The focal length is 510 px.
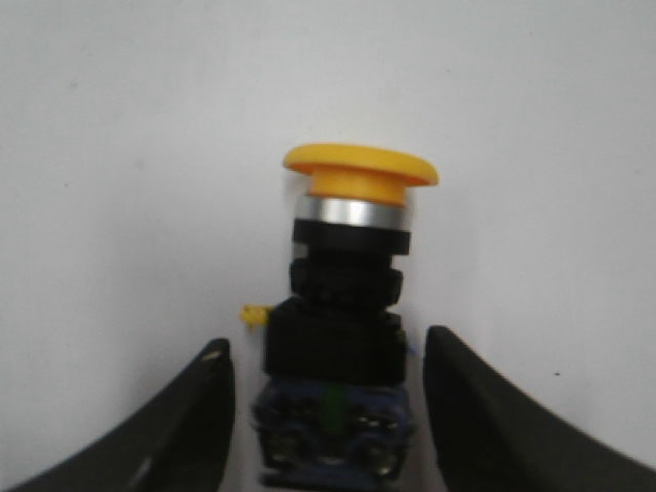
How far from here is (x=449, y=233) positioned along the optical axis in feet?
0.492

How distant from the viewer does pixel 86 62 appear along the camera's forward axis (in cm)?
13.7

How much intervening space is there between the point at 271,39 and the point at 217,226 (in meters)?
0.054

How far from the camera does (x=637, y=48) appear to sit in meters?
0.152

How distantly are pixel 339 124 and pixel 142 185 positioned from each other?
58 mm

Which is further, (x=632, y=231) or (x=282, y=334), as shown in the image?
(x=632, y=231)

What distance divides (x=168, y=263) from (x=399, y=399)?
72mm

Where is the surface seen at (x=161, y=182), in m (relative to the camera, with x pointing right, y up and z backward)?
(-0.046, 0.018, -0.141)

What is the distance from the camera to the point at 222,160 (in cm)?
14.2

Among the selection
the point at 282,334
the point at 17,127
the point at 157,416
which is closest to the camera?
the point at 157,416

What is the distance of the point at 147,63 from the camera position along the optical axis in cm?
13.9

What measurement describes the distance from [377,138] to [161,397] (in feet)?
0.303

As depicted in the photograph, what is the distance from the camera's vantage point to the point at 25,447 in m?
0.141

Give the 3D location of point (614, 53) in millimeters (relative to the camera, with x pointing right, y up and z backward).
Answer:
(85, 57, -152)

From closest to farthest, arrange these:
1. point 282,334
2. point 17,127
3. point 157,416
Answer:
point 157,416 < point 282,334 < point 17,127

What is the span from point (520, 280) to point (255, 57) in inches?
3.96

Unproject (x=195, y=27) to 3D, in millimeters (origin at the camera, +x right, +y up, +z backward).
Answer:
(-37, 60, -140)

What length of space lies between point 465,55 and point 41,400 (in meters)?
0.153

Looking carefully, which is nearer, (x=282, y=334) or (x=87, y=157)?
(x=282, y=334)

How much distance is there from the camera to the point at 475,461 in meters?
0.086

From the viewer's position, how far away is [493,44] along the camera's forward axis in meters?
0.148

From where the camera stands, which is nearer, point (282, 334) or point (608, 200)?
point (282, 334)

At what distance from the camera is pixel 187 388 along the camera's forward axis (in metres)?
0.089
